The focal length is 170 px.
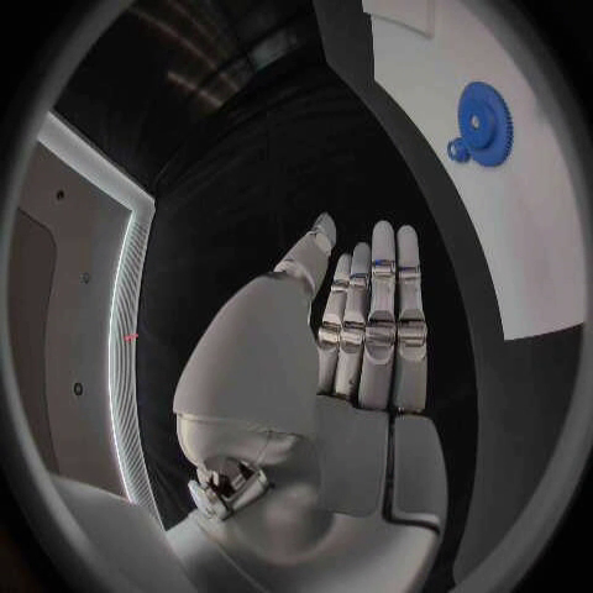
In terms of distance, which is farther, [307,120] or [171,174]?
[171,174]

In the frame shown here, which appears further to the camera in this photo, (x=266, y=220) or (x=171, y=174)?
(x=171, y=174)

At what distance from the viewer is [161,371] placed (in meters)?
0.855

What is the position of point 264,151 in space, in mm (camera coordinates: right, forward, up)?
(-184, 802, 658)

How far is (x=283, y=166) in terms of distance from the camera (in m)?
0.746

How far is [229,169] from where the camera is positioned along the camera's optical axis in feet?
2.884

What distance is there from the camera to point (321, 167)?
67.6 centimetres

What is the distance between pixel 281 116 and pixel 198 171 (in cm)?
68.9

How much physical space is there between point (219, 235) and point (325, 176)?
1.934 ft

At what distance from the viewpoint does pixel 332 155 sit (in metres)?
0.665

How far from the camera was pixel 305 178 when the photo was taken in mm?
695

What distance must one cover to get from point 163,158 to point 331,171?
4.501ft

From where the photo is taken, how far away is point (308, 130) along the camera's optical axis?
0.728 metres

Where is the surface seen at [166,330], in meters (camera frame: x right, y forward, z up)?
(-0.851, 0.878, -0.177)

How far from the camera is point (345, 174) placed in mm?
633

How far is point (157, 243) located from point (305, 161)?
124.2 centimetres

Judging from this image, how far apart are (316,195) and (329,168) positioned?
5.15 inches

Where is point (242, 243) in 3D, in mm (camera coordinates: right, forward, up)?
(-260, 754, 200)

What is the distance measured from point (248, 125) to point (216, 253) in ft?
2.515

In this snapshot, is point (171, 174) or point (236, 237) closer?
point (236, 237)

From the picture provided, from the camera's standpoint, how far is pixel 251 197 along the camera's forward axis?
30.81 inches
